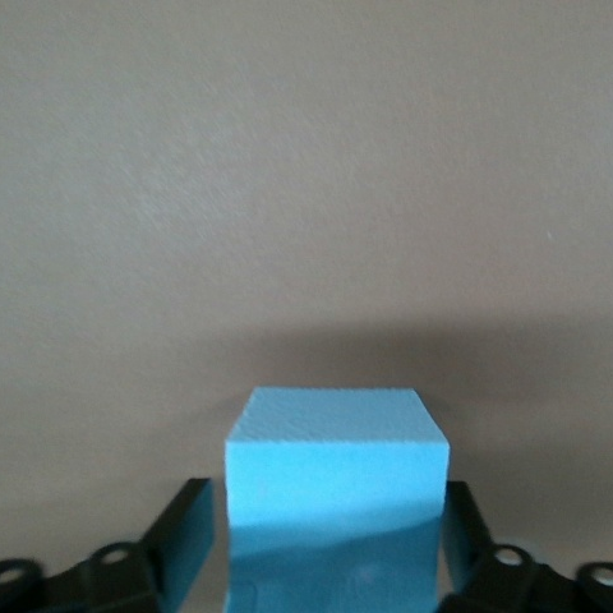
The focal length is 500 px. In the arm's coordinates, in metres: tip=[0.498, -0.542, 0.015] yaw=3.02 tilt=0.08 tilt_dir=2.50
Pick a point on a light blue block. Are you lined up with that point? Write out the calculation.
Light blue block: at (333, 498)
Going straight down, the gripper lands at: (327, 499)
Gap right in the picture ~ 0.002 m
Gap up in the picture ~ 0.016 m
Picture right, in the arm's axes = (cos(yaw), sin(yaw)) = (cos(3.02), sin(3.02)) = (-0.993, 0.121)
Picture up, in the arm's axes = (-sin(yaw), cos(yaw)) = (-0.121, -0.993)
Move = gap right * picture right + gap up * picture up = 0.002 * (-0.993, 0.121) + 0.016 * (-0.121, -0.993) = (-0.004, -0.016) m
Target = tip + move = (0.498, -0.542) + (-0.004, -0.016) = (0.494, -0.558) m
Length of the move = sqrt((-0.004)**2 + (-0.016)**2) = 0.016 m
Lined up (within 0.02 m)? 0.016 < 0.02, so yes
